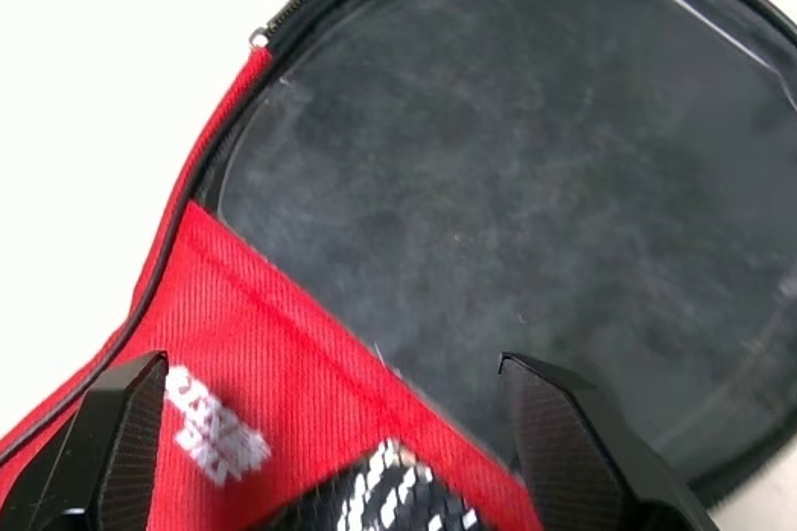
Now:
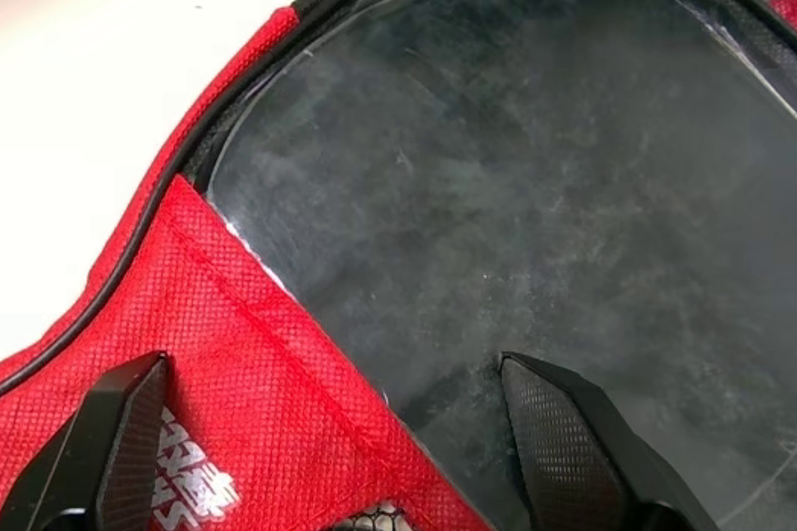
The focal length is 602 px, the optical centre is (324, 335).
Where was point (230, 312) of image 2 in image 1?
[244, 302]
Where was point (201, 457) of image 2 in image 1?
[235, 421]
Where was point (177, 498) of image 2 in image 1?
[221, 457]
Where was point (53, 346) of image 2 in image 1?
[111, 351]
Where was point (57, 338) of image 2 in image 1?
[113, 345]
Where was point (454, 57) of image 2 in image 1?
[408, 57]
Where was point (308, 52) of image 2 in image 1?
[283, 81]
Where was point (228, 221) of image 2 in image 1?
[235, 231]
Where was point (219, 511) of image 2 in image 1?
[256, 465]
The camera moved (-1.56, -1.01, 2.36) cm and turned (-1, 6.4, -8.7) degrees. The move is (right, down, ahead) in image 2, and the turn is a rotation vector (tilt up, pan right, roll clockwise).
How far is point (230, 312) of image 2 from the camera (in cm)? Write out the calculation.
In image 1: (244, 302)
Lens distortion: small
With the camera's turn undone = (244, 302) rotated by (1, -6.4, 8.7) degrees = (181, 274)
Disparity in x = 181 - 230 = -49 px
Pixels from centre = 181 - 324 = -143 px
Depth = (focal length × move right - pixels from centre × move ahead) / disparity = (602 × (-1.56) - (-143) × 2.36) / (-49) = (-939.12 - (-337.48)) / (-49) = -601.64 / (-49) = 12.3 cm
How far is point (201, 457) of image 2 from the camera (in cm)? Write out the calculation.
In image 1: (235, 421)
Lens distortion: small
With the camera's turn undone = (235, 421) rotated by (1, -6.4, 8.7) degrees = (154, 392)
Disparity in y = 392 - 457 = -65 px
Pixels from centre = 392 - 335 = 57 px
Depth = (focal length × move down - pixels from centre × move ahead) / disparity = (602 × (-1.01) - 57 × 2.36) / (-65) = (-608.02 - 134.52) / (-65) = -742.54 / (-65) = 11.4 cm
